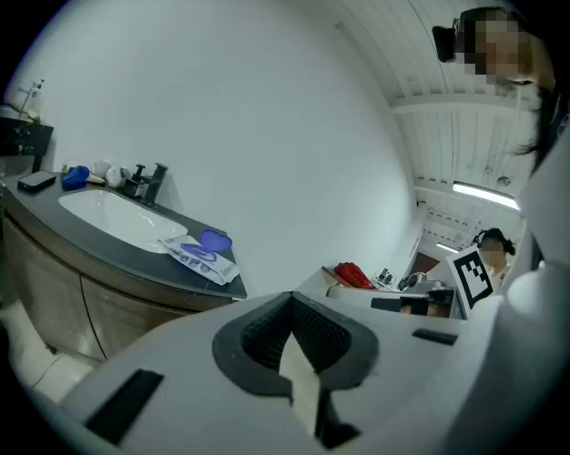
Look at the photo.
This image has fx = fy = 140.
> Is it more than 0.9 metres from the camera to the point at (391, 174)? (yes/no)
yes
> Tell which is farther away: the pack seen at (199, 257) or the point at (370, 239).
the point at (370, 239)
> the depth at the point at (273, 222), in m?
about 0.846 metres
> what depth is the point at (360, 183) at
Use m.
about 1.168 metres
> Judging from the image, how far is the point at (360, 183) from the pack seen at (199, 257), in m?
about 1.353 metres
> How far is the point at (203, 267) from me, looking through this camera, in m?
about 0.297 metres
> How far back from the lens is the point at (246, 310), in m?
about 0.076 metres
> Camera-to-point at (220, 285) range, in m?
about 0.302 metres
